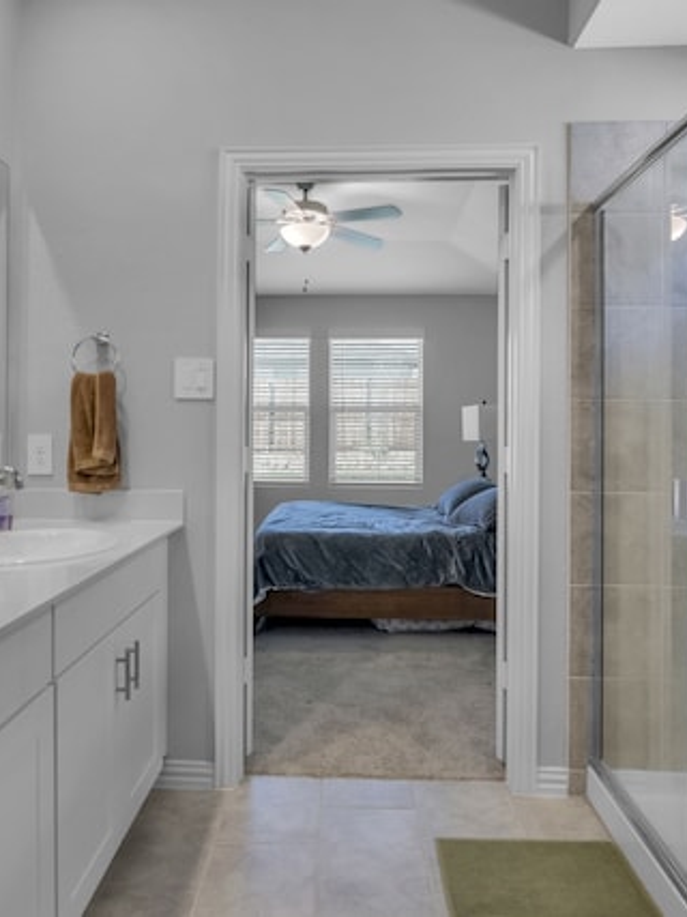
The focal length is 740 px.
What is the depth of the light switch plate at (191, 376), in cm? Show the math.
Edges: (193, 356), (193, 400)
Physical size ~ 13.9 cm
Size in pixels = 400 - 356 = 44 px
Distance = focal length * physical size / size in pixels = 740 * 13.9 / 44 = 233.8 cm
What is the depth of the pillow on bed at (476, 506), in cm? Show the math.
Edges: (448, 517), (496, 517)
Physical size ~ 28.5 cm
Size in pixels = 496 - 448 = 48 px
Distance = focal length * physical size / size in pixels = 740 * 28.5 / 48 = 439.4 cm
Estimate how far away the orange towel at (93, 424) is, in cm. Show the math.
Edges: (94, 372), (93, 493)
Physical size ~ 38.0 cm
Size in pixels = sqrt((94 - 93)**2 + (493 - 372)**2) = 121 px
Distance = focal length * physical size / size in pixels = 740 * 38.0 / 121 = 232.4 cm
